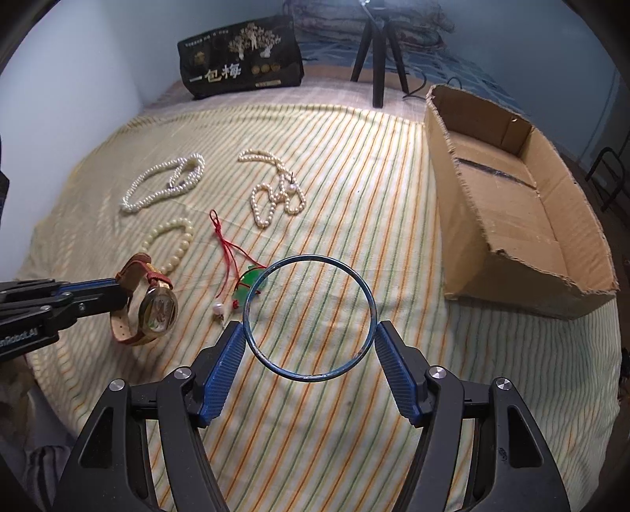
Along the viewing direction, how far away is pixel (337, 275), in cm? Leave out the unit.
16.2
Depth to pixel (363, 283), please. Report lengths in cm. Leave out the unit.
13.0
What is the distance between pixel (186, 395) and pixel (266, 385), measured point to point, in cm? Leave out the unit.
7.2
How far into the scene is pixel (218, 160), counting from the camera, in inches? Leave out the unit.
9.5
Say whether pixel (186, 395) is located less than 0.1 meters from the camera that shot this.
Yep
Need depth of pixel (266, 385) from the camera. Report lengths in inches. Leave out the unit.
5.1
